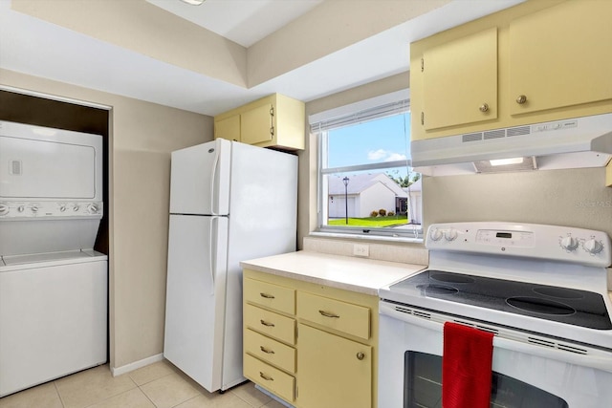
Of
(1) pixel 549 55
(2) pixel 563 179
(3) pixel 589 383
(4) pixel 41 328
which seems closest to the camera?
(3) pixel 589 383

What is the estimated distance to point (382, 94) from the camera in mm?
2137

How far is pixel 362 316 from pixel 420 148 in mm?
875

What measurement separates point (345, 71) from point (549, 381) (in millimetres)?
1819

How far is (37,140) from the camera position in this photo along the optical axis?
7.79ft

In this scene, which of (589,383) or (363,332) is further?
(363,332)

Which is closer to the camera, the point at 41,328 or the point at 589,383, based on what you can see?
the point at 589,383

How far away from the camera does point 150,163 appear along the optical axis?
258cm

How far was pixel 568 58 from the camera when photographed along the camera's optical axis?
1223 millimetres

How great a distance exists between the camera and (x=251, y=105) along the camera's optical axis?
8.44 ft

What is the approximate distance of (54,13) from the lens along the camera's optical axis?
4.79ft

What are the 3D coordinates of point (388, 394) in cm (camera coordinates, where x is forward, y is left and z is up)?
(137, -36, -84)

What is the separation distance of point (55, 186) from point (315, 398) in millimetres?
2473

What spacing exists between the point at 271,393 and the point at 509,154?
198 centimetres

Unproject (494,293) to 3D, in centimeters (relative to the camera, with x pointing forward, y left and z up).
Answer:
(134, -81, -39)

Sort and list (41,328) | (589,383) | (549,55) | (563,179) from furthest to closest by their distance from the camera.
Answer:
(41,328), (563,179), (549,55), (589,383)

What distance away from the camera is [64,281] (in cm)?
233

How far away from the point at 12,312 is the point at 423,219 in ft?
9.22

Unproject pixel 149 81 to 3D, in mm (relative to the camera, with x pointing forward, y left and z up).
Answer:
(2143, 1072, 839)

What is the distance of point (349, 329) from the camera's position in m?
1.52

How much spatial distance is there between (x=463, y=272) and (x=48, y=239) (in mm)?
3107

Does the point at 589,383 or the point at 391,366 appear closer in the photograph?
the point at 589,383

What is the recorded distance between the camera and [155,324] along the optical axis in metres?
2.60
